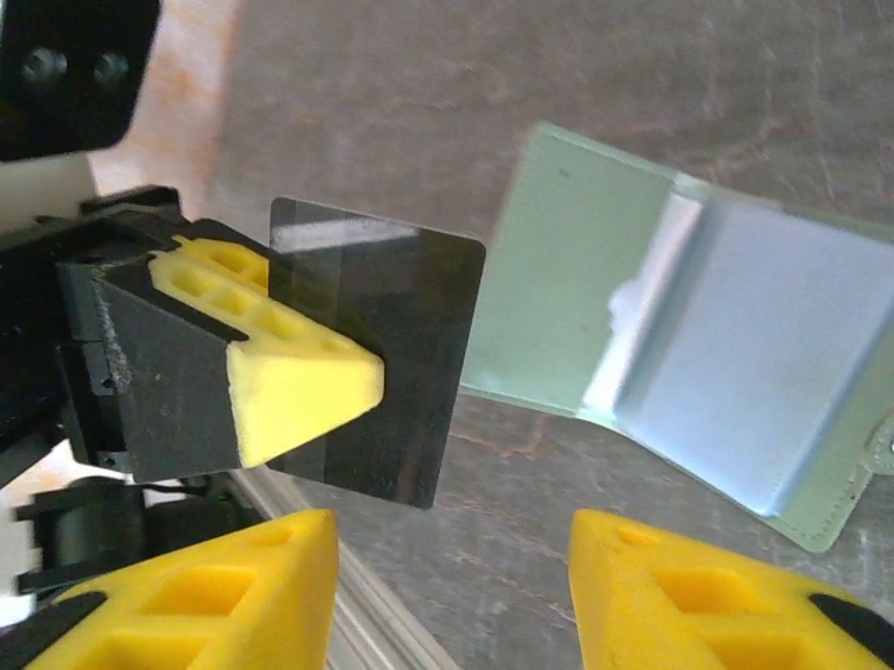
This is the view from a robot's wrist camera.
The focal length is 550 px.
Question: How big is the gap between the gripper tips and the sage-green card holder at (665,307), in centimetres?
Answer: 14.9 cm.

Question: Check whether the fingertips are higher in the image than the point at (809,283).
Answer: No.

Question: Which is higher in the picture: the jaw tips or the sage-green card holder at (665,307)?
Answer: The sage-green card holder at (665,307).

